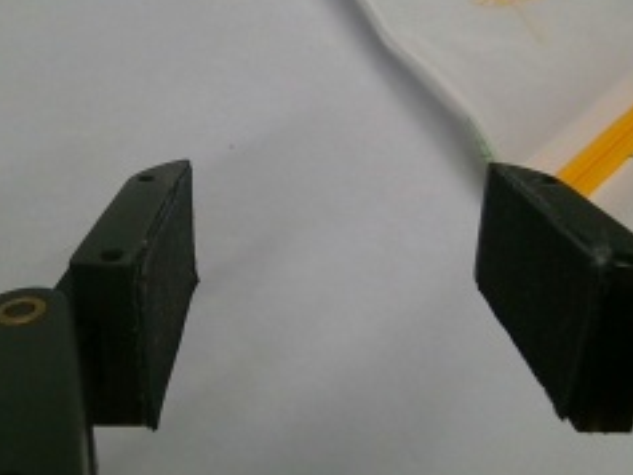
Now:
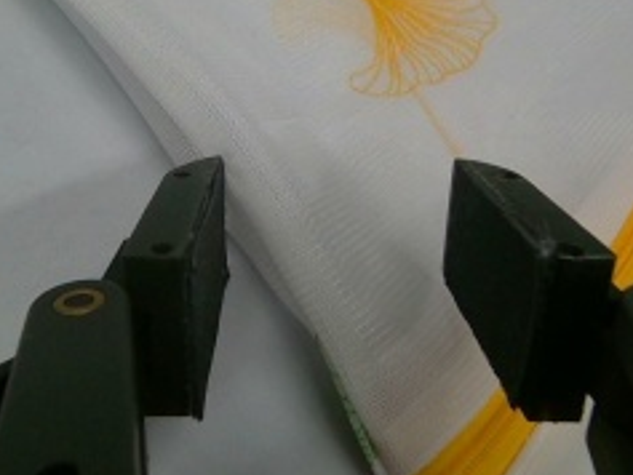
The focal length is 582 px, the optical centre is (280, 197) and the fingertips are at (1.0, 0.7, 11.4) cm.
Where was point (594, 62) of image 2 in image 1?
[627, 0]
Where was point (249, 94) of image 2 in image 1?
[414, 4]
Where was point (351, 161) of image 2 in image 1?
[473, 43]
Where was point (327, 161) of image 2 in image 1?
[463, 44]
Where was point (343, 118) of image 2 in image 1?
[468, 17]
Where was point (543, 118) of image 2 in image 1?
[595, 32]
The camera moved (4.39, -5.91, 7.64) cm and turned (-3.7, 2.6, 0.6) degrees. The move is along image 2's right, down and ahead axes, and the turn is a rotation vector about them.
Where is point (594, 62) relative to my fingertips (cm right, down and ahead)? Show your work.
Same point in image 1: (627, 0)
Lens distortion: small
With the camera's turn undone = (627, 0) rotated by (3.7, -2.6, -0.6) degrees = (598, -41)
Disparity in y = -41 - 62 = -103 px
Pixels from centre = -41 - 197 = -238 px
Depth = (focal length × move down - pixels from centre × move ahead) / disparity = (582 × (-5.91) - (-238) × 7.64) / (-103) = (-3439.62 - (-1818.32)) / (-103) = -1621.3 / (-103) = 15.7 cm
Right of the camera = (x - centre x) × depth / focal length = (594 - 280) × 15.7 / 582 = 8.5 cm
Down from the camera = (y - centre y) × depth / focal length = (62 - 197) × 15.7 / 582 = -3.6 cm
Offset = (right, down, depth) - fingertips = (8.5, -3.6, 15.7) - (1.0, 0.7, 11.4) = (7.5, -4.3, 4.3) cm
Is that point where the fingertips would close? no
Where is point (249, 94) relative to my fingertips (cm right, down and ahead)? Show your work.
Same point in image 1: (414, 4)
Lens distortion: small
With the camera's turn undone = (414, 4) rotated by (3.7, -2.6, -0.6) degrees = (387, -38)
Disparity in x = 387 - 249 = 138 px
Pixels from centre = 387 - 280 = 107 px
Depth = (focal length × move right - pixels from centre × move ahead) / disparity = (582 × 4.39 - 107 × 7.64) / 138 = (2554.98 - 817.48) / 138 = 1737.5 / 138 = 12.6 cm
Right of the camera = (x - centre x) × depth / focal length = (249 - 280) × 12.6 / 582 = -0.7 cm
Down from the camera = (y - centre y) × depth / focal length = (94 - 197) × 12.6 / 582 = -2.2 cm
Offset = (right, down, depth) - fingertips = (-0.7, -2.2, 12.6) - (1.0, 0.7, 11.4) = (-1.7, -2.9, 1.2) cm
Is that point where the fingertips would close? no
